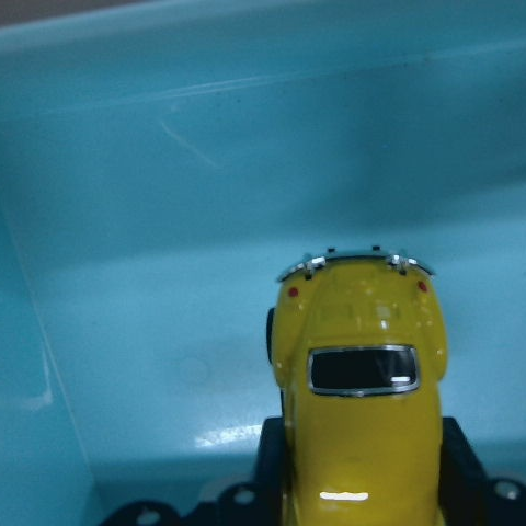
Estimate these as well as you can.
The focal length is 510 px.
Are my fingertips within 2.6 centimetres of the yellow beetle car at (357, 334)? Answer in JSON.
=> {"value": false}
